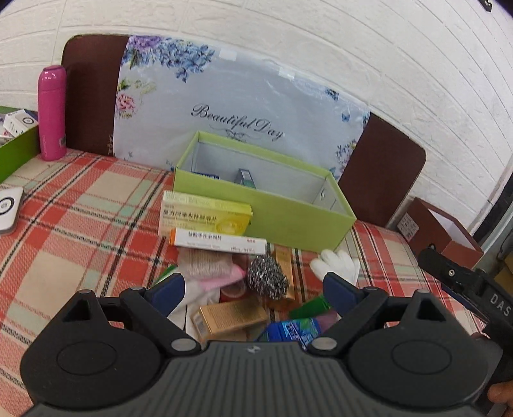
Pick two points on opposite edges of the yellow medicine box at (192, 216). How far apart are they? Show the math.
Physical size ≈ 12.1 cm
Endpoints: (160, 212), (249, 223)
Size in the image = √((249 - 160)² + (223 - 212)²) = 90 px
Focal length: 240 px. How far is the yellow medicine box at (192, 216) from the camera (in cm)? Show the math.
Distance from the camera = focal length · physical size / size in the image = 240 · 12.1 / 90 = 32.3 cm
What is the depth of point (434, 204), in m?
0.58
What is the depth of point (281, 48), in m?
0.35
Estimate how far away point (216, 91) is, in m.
0.38
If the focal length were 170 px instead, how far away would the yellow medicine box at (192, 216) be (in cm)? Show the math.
Distance from the camera = focal length · physical size / size in the image = 170 · 12.1 / 90 = 22.9 cm
